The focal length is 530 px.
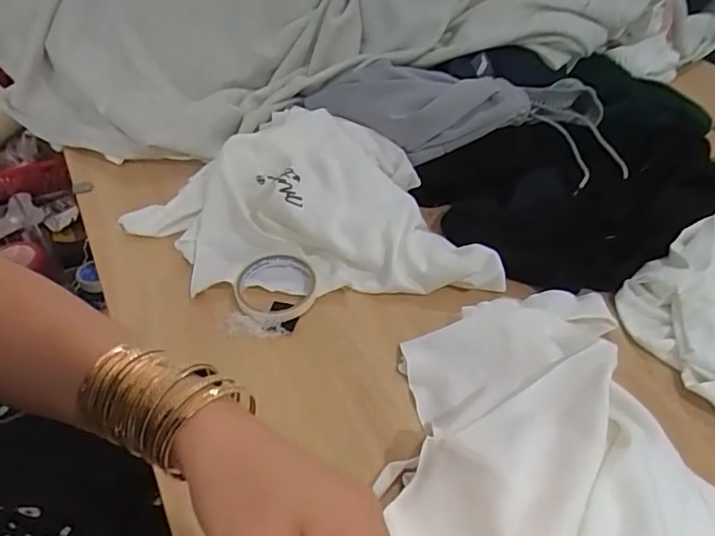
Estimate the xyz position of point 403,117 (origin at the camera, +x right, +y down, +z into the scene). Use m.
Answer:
(0.057, -0.187, 0.651)

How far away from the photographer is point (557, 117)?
0.696 m

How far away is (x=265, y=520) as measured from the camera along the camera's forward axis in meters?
0.200

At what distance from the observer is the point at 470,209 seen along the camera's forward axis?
63.8 cm

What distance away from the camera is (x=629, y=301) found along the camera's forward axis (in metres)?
0.570

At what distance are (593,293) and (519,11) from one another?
1.489 feet

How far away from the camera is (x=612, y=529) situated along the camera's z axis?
1.146 feet

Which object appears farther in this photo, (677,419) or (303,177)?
(303,177)

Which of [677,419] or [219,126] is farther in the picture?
[219,126]

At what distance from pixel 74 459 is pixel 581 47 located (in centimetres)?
75.4

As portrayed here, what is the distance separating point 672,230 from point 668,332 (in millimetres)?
132

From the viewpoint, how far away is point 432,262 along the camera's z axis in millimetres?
570

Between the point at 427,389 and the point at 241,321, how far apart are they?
19.7 centimetres

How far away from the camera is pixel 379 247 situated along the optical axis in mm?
563

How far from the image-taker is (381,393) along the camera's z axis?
491 mm

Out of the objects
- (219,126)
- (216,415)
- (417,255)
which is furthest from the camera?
(219,126)

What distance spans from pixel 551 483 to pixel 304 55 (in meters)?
0.661

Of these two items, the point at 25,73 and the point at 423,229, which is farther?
the point at 25,73

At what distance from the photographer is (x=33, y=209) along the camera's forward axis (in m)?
1.082

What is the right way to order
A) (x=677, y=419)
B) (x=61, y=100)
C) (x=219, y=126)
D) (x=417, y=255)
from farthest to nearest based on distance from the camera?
(x=61, y=100) > (x=219, y=126) > (x=417, y=255) > (x=677, y=419)

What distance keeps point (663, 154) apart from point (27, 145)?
3.754 feet

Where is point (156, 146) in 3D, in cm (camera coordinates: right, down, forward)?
(-26.6, -16.1, 69.9)

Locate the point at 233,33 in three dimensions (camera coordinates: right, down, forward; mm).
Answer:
(-226, -430, 964)
